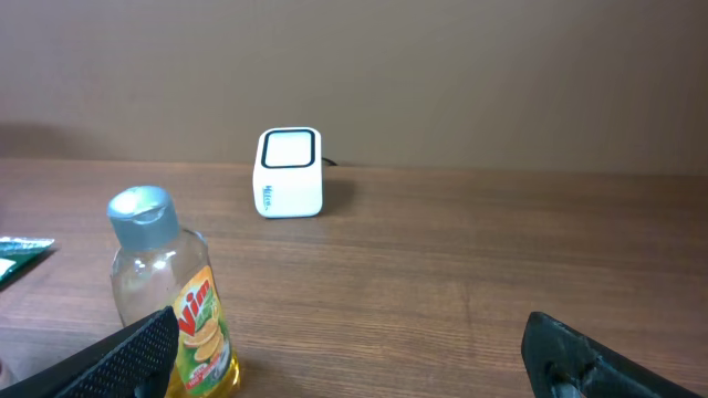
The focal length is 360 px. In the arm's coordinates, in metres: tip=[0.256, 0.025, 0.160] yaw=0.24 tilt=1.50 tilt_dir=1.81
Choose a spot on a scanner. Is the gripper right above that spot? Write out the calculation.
Scanner: at (289, 175)
Going straight down, the gripper lands: below the image
Offset right in the image: about -0.083 m
Offset up in the image: about 0.359 m
Image right, in the arm's axes = (cos(yaw), sin(yaw)) = (cos(0.24), sin(0.24)) = (0.971, 0.238)
Image up, in the arm's axes = (-sin(yaw), cos(yaw)) = (-0.238, 0.971)
Move = offset right * image right + offset up * image up = -0.083 * (0.971, 0.238) + 0.359 * (-0.238, 0.971) = (-0.166, 0.329) m
Target = tip + move = (0.256, 0.025) + (-0.166, 0.329) = (0.090, 0.354) m
Distance to move = sqrt((-0.166)^2 + 0.329^2) = 0.369 m
Lined up (within 0.02 m)? 0.369 >= 0.02, so no
